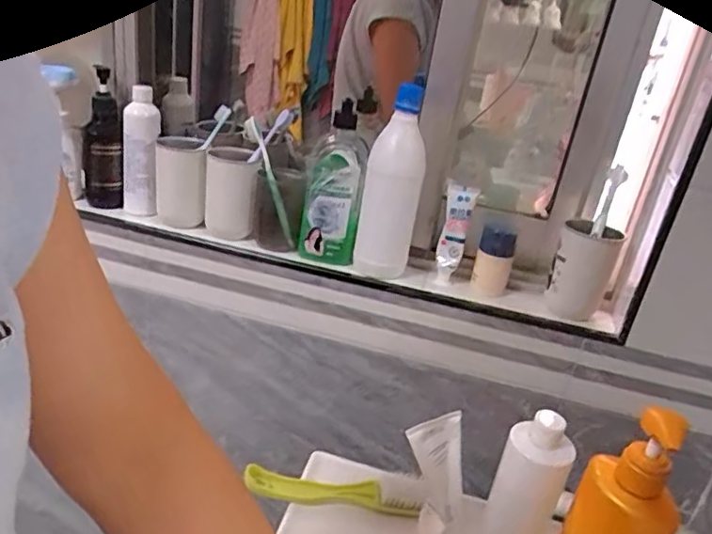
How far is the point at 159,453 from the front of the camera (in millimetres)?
355

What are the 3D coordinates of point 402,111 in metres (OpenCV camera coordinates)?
(0.058, -0.195, 0.755)

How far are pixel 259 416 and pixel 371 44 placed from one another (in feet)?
3.07

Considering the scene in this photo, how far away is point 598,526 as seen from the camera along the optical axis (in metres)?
0.50

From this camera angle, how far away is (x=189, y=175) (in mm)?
850

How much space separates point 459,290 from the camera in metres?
0.84

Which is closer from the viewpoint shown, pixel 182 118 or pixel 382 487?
pixel 382 487

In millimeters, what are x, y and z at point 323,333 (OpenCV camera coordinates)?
(-48, 96, 871)

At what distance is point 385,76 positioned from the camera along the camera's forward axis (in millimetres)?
1415

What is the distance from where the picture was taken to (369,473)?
0.71 m

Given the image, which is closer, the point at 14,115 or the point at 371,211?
the point at 14,115

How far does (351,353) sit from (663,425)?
498 millimetres

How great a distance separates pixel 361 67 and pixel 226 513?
128.4cm

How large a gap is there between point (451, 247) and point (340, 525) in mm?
386

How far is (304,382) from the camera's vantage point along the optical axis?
0.90m

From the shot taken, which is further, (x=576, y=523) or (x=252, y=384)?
(x=252, y=384)

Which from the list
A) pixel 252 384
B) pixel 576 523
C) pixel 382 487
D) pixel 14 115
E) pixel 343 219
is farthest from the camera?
pixel 252 384

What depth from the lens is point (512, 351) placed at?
33.29 inches

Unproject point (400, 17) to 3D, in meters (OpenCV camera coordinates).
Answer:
(0.105, -0.594, 1.436)

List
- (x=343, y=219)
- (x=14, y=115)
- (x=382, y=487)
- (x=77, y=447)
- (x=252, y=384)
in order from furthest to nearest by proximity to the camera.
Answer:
(x=252, y=384) → (x=343, y=219) → (x=382, y=487) → (x=77, y=447) → (x=14, y=115)

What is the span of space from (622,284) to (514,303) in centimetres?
16.4

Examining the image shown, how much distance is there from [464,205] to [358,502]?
0.40 m

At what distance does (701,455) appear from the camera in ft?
2.78
